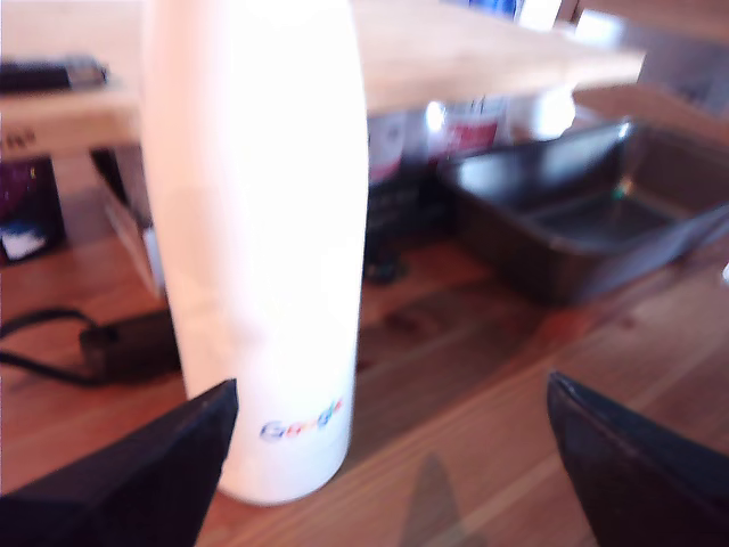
The picture puts the point at (166,101) at a depth of 12.9 centimetres.
The point at (475,440) sits 25.8 centimetres from the camera.
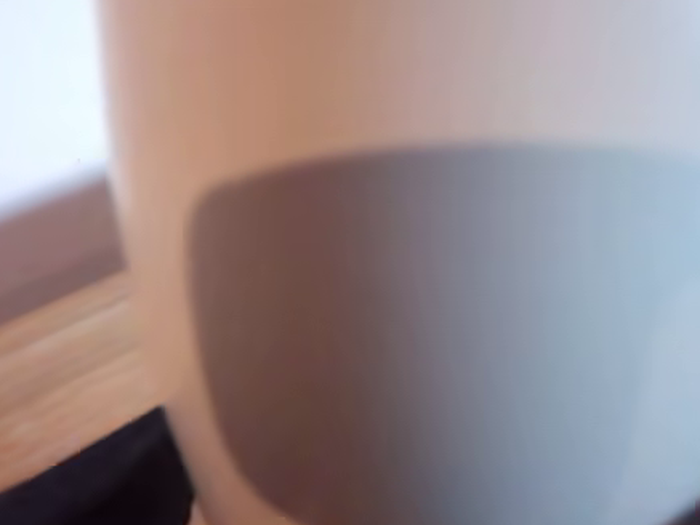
The picture puts the point at (641,397) at a depth of 7.2 centimetres.
The point at (64,255) sits 44.1 centimetres from the camera.
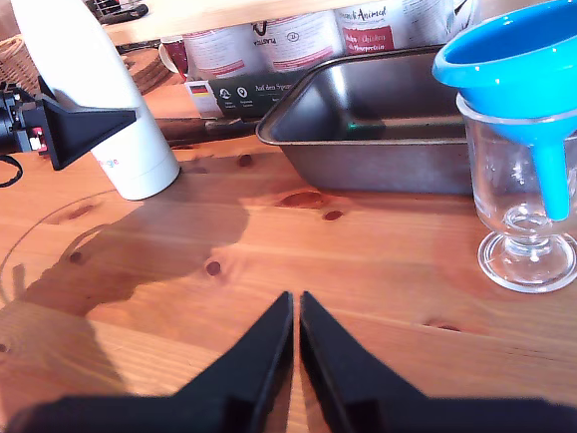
The picture puts the point at (341,63) at a depth of 43.7 centimetres.
The point at (469,257) sits 29.1 centimetres from the camera.
